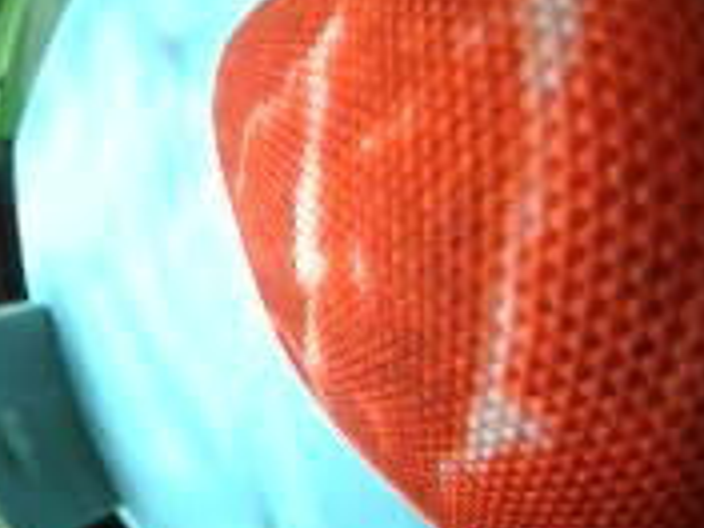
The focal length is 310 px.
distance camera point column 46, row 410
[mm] About 216 mm
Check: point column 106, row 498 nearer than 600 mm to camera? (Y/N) Y
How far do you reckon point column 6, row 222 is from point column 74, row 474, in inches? About 47.1 in
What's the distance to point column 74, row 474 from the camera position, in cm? About 23.2 cm
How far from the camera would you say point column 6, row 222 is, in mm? About 691 mm
